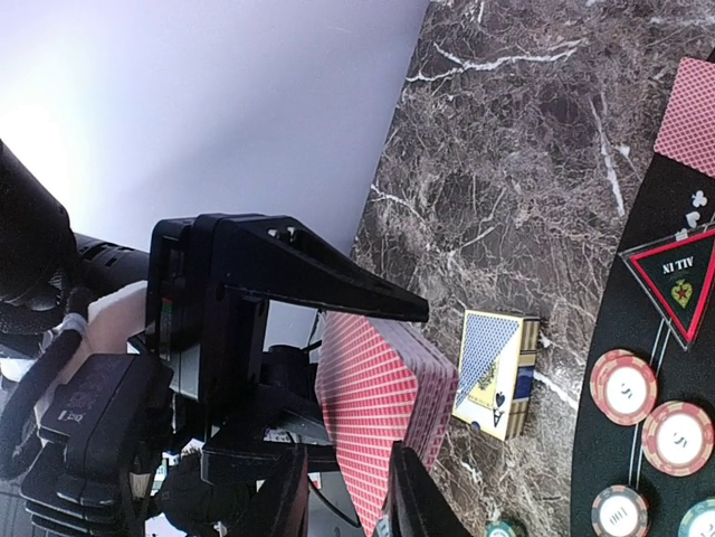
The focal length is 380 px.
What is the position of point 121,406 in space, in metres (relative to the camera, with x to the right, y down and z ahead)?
(-0.051, 0.031, 0.073)

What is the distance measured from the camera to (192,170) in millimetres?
499

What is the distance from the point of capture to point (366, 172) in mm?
568

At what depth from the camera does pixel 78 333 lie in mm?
86

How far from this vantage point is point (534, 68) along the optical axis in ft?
0.85

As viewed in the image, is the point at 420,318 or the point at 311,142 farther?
the point at 311,142

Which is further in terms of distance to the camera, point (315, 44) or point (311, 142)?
point (311, 142)

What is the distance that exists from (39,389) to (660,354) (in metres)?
0.26

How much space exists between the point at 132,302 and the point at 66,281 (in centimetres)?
5.2

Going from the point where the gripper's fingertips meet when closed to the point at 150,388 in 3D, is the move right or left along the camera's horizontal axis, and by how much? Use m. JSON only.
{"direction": "left", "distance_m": 0.050}

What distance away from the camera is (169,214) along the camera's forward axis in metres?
0.52

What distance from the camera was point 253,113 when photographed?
1.575ft

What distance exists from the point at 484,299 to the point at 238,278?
9.46 inches

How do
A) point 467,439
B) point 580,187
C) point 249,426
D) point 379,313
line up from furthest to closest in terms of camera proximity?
point 467,439 > point 580,187 > point 249,426 > point 379,313

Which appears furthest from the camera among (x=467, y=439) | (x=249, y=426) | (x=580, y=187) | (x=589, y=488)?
(x=467, y=439)

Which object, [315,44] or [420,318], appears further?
[315,44]

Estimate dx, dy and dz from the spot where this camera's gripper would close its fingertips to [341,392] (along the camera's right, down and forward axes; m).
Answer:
(-0.003, -0.003, 0.055)

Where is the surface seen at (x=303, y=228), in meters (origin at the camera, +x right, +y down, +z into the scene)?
(-0.019, -0.018, 0.167)

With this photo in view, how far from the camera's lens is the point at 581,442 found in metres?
0.20

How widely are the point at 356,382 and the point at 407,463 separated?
0.05 meters

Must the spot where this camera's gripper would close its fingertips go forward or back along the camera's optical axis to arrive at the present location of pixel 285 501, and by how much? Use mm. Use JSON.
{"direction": "back", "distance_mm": 26}

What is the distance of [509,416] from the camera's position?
0.24 metres

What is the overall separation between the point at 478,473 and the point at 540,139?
27.6 centimetres

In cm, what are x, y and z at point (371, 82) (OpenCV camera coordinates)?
(3.4, -26.3, 49.5)

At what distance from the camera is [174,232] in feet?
0.40

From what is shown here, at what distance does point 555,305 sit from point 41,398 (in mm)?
274

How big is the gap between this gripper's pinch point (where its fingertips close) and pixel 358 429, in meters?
0.03
